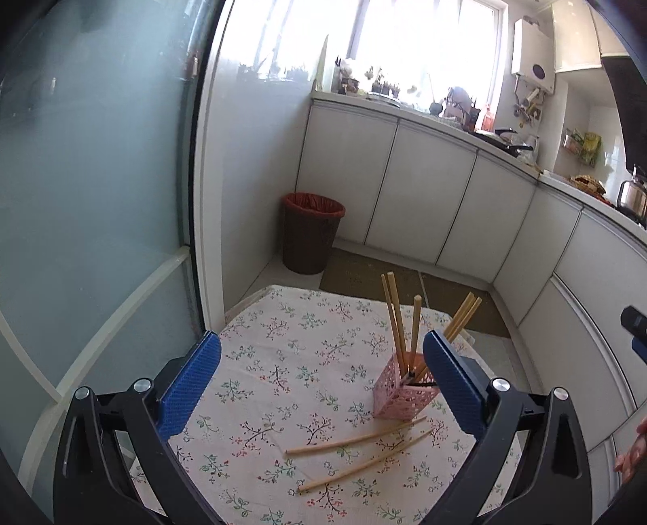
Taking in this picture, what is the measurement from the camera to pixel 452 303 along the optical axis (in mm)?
1128

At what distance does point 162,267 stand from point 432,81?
1872 mm

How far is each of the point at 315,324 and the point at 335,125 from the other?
0.910m

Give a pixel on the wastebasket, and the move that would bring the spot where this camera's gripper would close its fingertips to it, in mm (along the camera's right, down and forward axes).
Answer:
(309, 238), offset (-58, -138, 872)

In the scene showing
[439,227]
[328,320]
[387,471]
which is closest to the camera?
[387,471]

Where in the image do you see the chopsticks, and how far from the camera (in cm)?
[356,440], 29.9 cm

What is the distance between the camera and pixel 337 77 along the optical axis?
1229 mm

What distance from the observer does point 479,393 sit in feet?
0.198

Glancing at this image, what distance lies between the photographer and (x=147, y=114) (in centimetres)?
16.5

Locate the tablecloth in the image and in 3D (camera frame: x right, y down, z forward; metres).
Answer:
(282,363), at (-0.071, 0.173, 0.406)

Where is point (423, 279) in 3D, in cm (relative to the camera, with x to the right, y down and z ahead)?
(53.4, 8.1, 125.9)

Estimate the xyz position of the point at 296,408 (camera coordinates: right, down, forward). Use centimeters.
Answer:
(-4.2, 22.1, 33.3)

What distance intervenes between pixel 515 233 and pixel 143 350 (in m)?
1.525

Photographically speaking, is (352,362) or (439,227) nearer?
(352,362)

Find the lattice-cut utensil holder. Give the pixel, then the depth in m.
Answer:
[400,391], 0.297 m

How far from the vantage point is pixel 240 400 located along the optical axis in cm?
32.5

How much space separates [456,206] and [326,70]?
36.26 inches

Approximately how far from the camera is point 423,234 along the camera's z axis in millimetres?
1182

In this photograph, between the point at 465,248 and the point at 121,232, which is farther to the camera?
the point at 465,248

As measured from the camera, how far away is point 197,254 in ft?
1.060

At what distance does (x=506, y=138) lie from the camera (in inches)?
39.58
